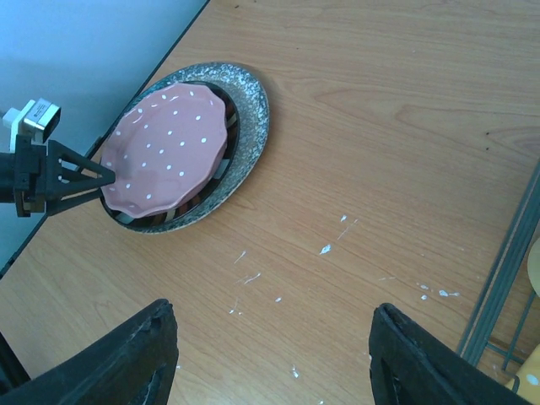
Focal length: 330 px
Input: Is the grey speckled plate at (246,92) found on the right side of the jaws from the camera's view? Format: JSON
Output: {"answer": false}
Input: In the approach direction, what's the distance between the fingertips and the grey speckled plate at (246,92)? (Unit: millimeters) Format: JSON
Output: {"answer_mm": 402}
